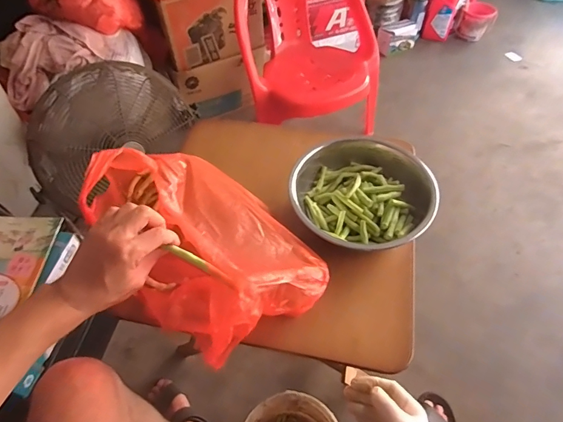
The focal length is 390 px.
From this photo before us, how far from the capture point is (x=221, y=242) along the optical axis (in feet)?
1.81

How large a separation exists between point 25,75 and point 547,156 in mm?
1889

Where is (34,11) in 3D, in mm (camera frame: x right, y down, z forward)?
(-762, -615, 1186)

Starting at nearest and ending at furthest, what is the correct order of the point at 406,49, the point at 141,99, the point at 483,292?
the point at 483,292 < the point at 141,99 < the point at 406,49

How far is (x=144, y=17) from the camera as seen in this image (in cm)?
134.2

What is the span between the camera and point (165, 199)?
542 mm

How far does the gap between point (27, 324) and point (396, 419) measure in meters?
0.41

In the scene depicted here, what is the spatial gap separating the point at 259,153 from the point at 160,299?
403mm

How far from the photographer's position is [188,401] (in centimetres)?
91.8

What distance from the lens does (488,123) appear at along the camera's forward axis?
1.62 m

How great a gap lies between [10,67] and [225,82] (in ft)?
2.34

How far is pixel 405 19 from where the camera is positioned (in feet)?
6.44

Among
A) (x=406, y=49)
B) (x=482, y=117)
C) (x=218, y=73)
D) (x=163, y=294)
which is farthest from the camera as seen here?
(x=406, y=49)

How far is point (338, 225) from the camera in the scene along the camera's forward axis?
65.8 cm

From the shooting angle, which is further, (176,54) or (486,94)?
(486,94)

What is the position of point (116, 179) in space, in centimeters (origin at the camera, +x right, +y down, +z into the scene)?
(-26.6, -5.0, 62.3)

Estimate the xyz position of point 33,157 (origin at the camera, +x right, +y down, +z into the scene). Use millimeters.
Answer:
(-661, -143, 1027)

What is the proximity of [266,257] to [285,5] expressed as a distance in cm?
112.0

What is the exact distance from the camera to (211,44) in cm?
141.1

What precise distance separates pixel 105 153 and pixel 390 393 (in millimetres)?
492

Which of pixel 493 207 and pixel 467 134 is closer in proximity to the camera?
pixel 493 207

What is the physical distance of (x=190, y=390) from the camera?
0.94 meters

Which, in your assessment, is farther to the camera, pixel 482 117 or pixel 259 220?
pixel 482 117
